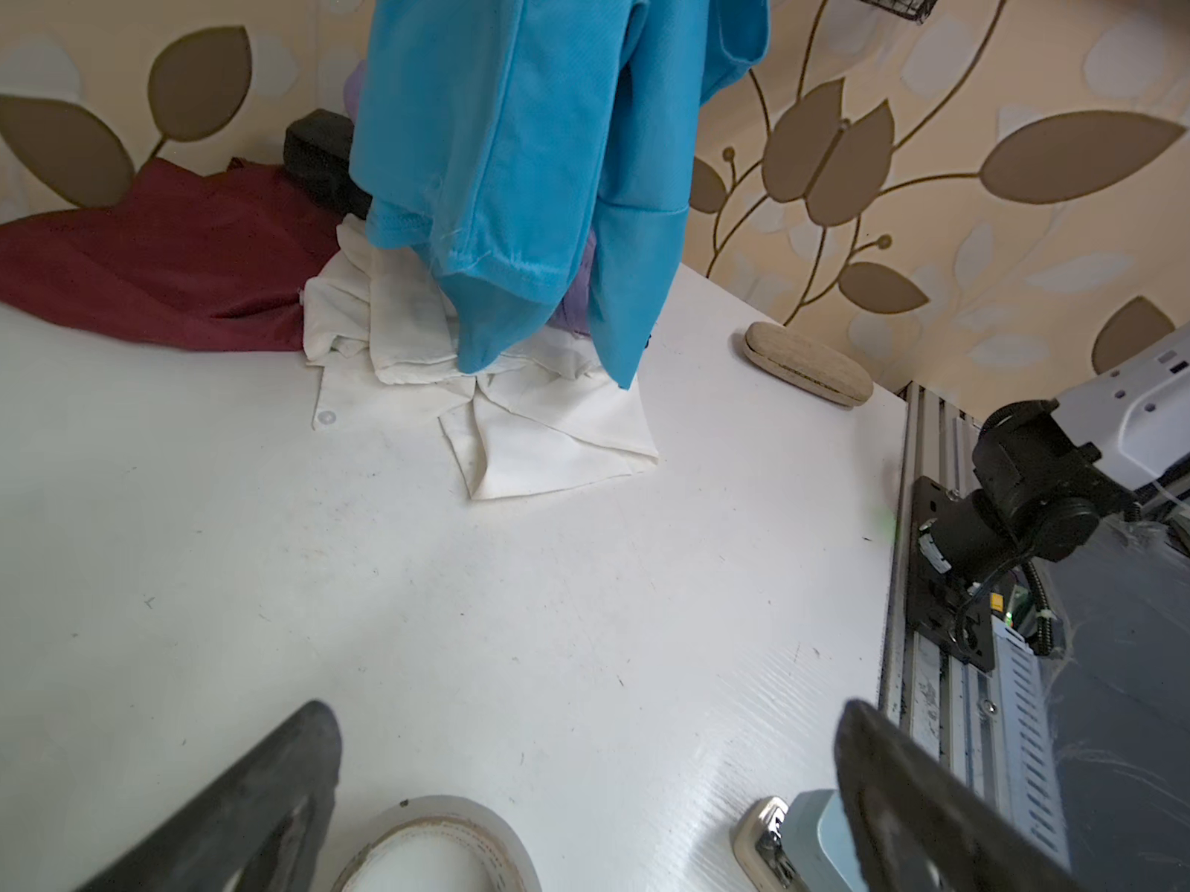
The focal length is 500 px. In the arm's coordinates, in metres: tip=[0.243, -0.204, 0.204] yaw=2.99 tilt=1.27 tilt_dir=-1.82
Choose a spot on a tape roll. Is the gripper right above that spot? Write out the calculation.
Tape roll: at (441, 809)
Spot straight below the gripper: (464, 877)
Gap right in the picture ≈ -0.017 m
Gap up in the picture ≈ 0.016 m
Picture right, in the arm's axes = (cos(yaw), sin(yaw)) = (cos(2.99), sin(2.99)) = (-0.989, 0.151)
Picture up, in the arm's axes = (-sin(yaw), cos(yaw)) = (-0.151, -0.989)
Move = gap right · picture right + gap up · picture up = -0.017 · (-0.989, 0.151) + 0.016 · (-0.151, -0.989) = (0.014, -0.018) m
Target = tip + move = (0.243, -0.204) + (0.014, -0.018) = (0.257, -0.222) m
Length of the move = √(0.014² + (-0.018)²) = 0.023 m
Lined up (within 0.02 m)? 0.023 ≥ 0.02, so no
